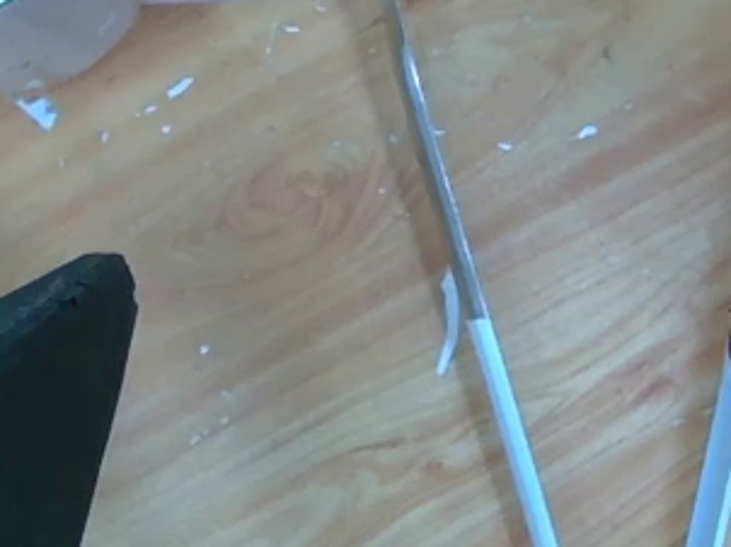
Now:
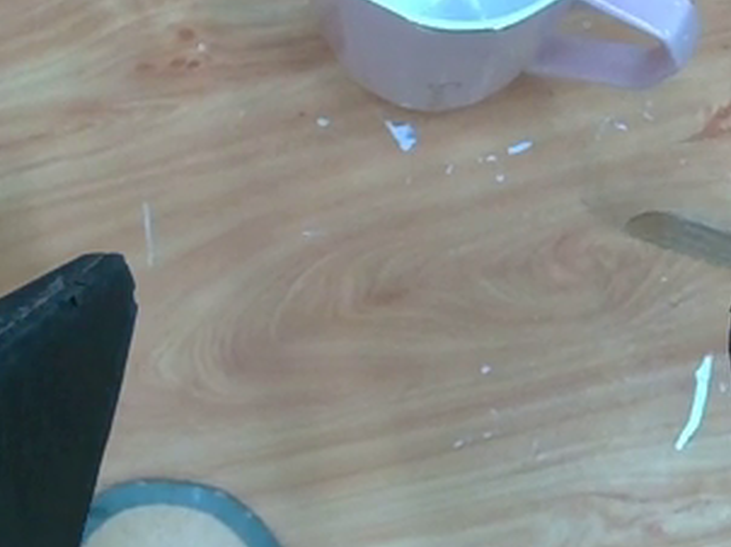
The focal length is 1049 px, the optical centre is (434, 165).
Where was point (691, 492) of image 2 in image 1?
[465, 416]
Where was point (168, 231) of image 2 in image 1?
out of view
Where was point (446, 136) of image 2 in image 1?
[93, 98]
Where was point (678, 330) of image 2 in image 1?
[410, 244]
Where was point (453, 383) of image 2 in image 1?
[172, 376]
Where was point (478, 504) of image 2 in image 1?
[233, 498]
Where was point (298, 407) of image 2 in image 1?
hidden
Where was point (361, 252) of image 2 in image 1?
[28, 260]
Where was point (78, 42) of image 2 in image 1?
out of view
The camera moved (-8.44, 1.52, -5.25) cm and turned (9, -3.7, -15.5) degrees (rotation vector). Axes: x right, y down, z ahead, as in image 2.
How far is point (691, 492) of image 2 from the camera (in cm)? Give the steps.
Match in image 1: (465, 416)
Lens distortion: small
Corrected for the turn = (465, 416) rotated by (-9, 3.7, 15.5) degrees = (441, 606)
Shift in x = 441 - 691 = -250 px
Pixels from centre = 441 - 434 = 7 px
Depth = (focal length * move right - pixels from centre * move ahead) / shift = (1049 * (-8.44) - 7 * (-5.25)) / (-250) = (-8853.56 - (-36.75)) / (-250) = -8816.81 / (-250) = 35.3 cm
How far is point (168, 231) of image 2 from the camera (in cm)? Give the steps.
Match in image 1: out of view, so can't triangulate
Depth by eye ~ 35.7 cm
